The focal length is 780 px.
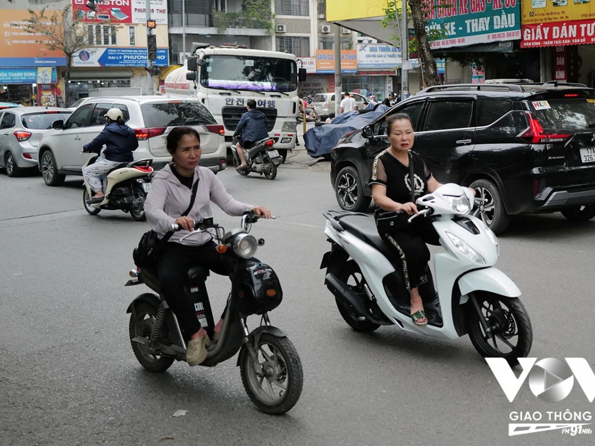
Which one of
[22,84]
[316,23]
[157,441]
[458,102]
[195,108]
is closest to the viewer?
[157,441]

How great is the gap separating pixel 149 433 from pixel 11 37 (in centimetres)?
5211

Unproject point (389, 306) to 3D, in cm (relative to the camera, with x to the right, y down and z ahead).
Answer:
(62, 56, 527)

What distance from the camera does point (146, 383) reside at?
4968mm

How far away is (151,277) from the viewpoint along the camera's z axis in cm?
478

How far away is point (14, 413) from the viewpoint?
15.0ft

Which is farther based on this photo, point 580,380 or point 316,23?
point 316,23

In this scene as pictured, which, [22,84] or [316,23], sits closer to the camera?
[22,84]

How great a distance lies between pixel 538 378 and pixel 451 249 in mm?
928

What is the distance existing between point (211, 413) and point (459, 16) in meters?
17.9

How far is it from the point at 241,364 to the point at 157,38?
178 feet

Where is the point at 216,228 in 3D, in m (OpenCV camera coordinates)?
(-0.45, 0.03, 4.32)

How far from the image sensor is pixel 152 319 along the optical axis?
497cm

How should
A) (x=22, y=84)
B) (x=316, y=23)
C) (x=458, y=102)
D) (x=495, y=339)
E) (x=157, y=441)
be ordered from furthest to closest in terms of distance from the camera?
(x=316, y=23) > (x=22, y=84) > (x=458, y=102) > (x=495, y=339) > (x=157, y=441)

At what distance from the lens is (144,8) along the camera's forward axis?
5571 cm

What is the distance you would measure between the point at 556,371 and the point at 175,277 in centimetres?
240

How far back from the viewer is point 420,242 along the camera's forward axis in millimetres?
5153

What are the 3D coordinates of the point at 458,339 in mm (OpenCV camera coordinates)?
(1151, 831, 5598)

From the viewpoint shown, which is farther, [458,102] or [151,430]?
[458,102]

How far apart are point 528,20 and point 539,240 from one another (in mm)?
11213

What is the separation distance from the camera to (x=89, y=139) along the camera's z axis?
14.6 metres

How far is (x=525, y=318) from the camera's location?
4.68 m

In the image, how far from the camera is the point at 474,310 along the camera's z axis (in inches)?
192
